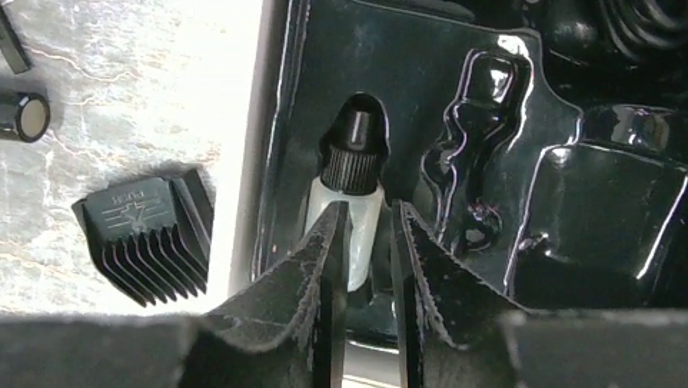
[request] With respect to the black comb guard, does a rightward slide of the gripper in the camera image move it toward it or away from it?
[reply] Away from it.
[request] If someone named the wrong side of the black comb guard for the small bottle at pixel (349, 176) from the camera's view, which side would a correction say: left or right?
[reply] Right.
